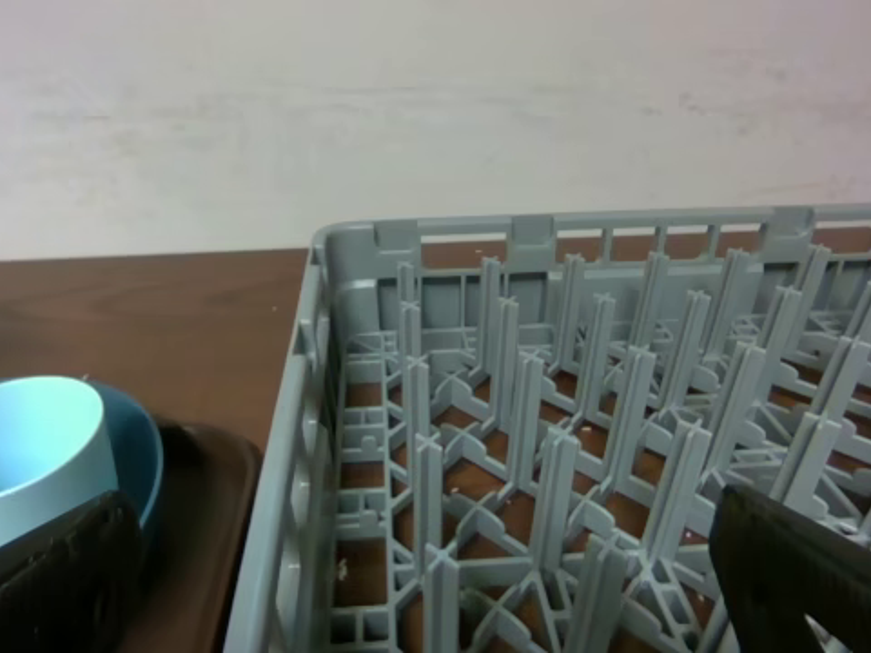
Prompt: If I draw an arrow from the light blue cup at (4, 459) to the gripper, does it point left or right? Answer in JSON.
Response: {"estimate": "right"}

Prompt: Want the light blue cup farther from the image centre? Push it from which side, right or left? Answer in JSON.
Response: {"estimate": "right"}

